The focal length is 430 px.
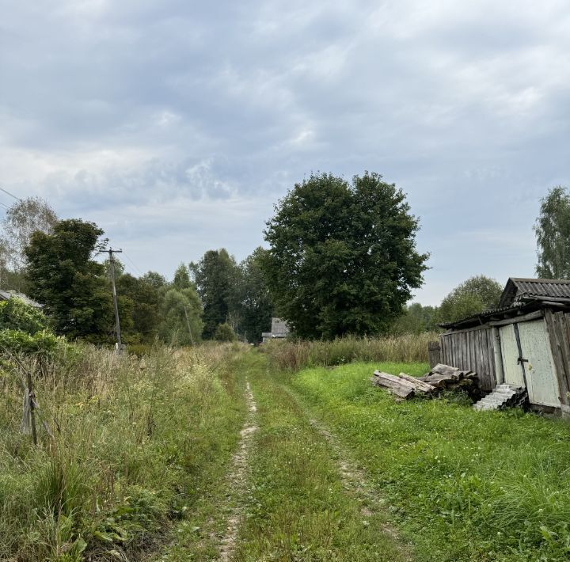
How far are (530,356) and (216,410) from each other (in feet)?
24.2

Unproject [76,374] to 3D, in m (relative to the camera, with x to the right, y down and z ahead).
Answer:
(-4.25, 1.91, 8.70)

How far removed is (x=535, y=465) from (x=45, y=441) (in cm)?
613

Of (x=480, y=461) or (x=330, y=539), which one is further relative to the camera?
(x=480, y=461)

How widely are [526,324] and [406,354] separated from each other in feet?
36.6

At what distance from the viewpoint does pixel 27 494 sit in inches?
156

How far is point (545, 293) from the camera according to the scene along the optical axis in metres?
17.0

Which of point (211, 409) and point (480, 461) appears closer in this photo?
point (480, 461)

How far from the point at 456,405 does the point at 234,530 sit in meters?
7.70

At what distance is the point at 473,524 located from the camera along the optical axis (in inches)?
172

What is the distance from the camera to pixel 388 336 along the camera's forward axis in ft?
94.1

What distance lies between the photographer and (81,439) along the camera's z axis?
4668 mm

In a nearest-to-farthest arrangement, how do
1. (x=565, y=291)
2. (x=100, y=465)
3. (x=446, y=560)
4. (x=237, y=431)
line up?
1. (x=446, y=560)
2. (x=100, y=465)
3. (x=237, y=431)
4. (x=565, y=291)

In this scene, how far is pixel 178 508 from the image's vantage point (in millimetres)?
5227

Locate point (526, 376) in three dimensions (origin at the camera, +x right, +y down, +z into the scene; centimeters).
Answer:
(555, 220, 983)

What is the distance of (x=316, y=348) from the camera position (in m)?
22.8

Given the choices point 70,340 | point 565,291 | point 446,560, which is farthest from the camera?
point 70,340

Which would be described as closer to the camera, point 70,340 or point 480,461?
point 480,461

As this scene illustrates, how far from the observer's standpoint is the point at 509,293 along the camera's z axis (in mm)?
22984

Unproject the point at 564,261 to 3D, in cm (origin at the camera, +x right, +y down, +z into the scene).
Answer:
(2407, -167, 3681)

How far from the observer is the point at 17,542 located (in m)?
3.57

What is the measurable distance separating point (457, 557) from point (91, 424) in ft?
13.2

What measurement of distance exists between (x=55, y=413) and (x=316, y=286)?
26772mm
